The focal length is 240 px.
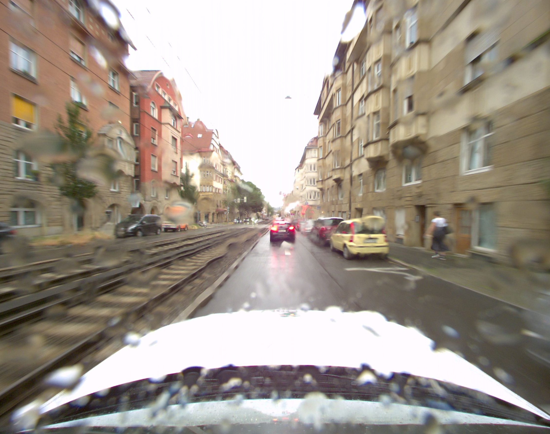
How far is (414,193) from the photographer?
1216 cm

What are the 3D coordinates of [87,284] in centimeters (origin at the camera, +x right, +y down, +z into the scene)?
(-428, 152, 551)

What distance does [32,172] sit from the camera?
1601 centimetres

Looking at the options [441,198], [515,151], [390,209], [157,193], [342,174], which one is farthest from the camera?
[157,193]

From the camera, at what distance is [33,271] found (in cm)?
673

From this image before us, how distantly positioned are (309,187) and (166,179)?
3201 cm

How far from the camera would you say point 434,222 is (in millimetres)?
8486

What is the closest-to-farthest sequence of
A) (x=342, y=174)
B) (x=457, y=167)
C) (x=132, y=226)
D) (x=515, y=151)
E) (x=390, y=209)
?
(x=515, y=151) → (x=457, y=167) → (x=390, y=209) → (x=132, y=226) → (x=342, y=174)

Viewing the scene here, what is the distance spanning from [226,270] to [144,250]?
7.26m

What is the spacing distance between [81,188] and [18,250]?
4.78 metres

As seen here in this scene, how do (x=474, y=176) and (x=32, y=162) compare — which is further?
(x=32, y=162)

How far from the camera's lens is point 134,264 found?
7603mm

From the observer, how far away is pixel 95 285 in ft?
18.4

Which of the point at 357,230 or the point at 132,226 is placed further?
the point at 132,226

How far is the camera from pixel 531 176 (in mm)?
6466

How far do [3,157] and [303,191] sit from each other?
57702 millimetres

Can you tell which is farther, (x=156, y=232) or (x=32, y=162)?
(x=156, y=232)

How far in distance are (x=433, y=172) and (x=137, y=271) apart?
1223 centimetres

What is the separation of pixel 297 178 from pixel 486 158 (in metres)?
70.9

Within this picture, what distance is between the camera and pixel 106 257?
31.0 feet

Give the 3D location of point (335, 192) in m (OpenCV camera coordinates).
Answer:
(7.32, -2.96, 29.04)

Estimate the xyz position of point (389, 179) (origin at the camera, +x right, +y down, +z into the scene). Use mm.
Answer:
(7127, -2316, 14904)

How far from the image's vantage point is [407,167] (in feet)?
44.9
